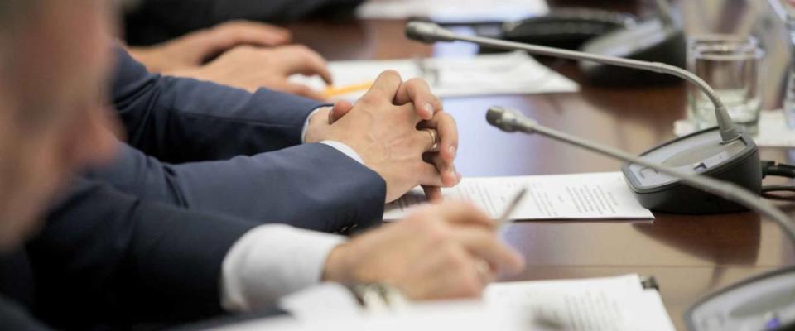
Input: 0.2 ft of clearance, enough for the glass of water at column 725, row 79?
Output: no
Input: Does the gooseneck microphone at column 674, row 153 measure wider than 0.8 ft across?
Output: no
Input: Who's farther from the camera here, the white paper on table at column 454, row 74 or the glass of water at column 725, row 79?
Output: The more distant is the white paper on table.
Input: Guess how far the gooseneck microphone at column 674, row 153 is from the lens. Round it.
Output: The camera is 6 ft from the gooseneck microphone at column 674, row 153.
